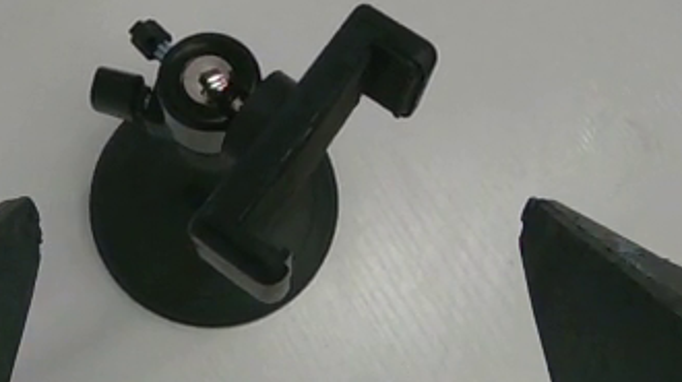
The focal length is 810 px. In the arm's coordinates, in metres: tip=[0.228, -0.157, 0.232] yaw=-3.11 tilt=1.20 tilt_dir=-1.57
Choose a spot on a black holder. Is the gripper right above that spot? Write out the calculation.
Black holder: pixel (197, 226)
Where the gripper would land: (270, 247)
Gap right in the picture ≈ -0.016 m
Gap up in the picture ≈ 0.005 m
Picture right, in the arm's axes = (cos(yaw), sin(yaw)) = (cos(-3.11), sin(-3.11)) = (-1.000, -0.032)
Picture up, in the arm's axes = (-sin(yaw), cos(yaw)) = (0.032, -1.000)
Move = gap right × picture right + gap up × picture up = -0.016 × (-1.000, -0.032) + 0.005 × (0.032, -1.000) = (0.016, -0.004) m
Goal = tip + move = (0.228, -0.157) + (0.016, -0.004) = (0.244, -0.161) m
Distance to move = √(0.016² + (-0.004)²) = 0.016 m
Lined up (within 0.02 m)? 0.016 < 0.02, so yes
